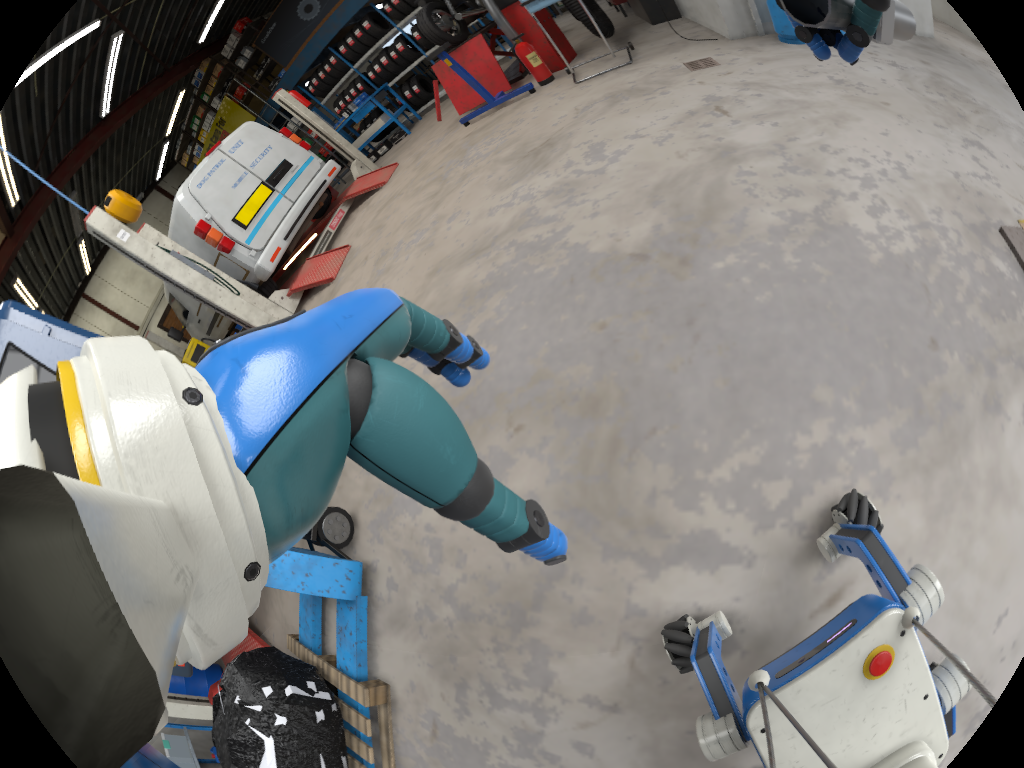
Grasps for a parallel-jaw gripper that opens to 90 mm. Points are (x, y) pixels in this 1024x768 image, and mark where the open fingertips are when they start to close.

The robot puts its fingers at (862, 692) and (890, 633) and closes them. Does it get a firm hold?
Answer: Yes

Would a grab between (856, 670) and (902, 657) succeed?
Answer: No

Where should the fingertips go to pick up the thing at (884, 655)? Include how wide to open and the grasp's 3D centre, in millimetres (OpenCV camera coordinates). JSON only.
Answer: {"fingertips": [[868, 692], [891, 633]], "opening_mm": 78, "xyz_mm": [430, 326, 137]}

